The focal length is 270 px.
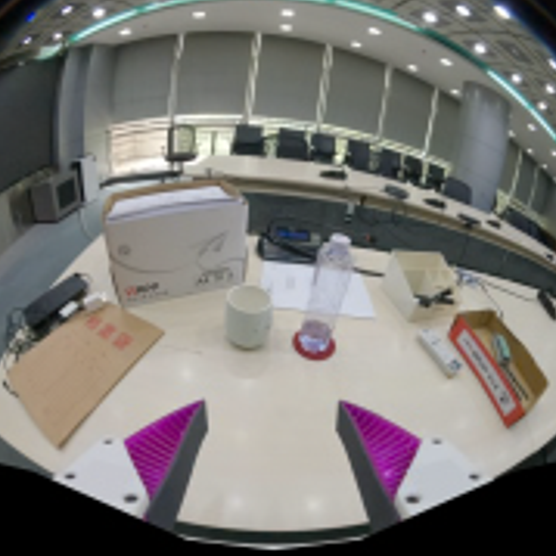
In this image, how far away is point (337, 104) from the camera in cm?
445.9

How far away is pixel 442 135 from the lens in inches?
192.56

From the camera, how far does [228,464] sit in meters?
0.32

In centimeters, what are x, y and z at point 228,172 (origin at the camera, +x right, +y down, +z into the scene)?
(-35.1, -76.5, 182.7)

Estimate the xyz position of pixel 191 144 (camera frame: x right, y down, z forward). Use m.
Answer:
(-1.517, -2.405, 4.225)

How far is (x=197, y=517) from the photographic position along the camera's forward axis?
9.38 inches

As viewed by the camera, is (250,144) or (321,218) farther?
(250,144)

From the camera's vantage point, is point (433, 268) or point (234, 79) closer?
point (433, 268)

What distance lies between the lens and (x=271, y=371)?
476mm

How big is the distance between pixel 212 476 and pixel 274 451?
0.10 m

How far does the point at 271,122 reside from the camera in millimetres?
4563

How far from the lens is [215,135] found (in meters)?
4.39

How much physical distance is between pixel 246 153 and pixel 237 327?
4.60 m

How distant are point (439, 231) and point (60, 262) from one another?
4.54 metres

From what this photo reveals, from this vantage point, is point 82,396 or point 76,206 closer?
point 82,396

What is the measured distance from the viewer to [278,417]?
0.40 meters

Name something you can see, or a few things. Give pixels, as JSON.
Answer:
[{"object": "clear bottle", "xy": [333, 278]}]

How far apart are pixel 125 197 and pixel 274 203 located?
2.41 metres
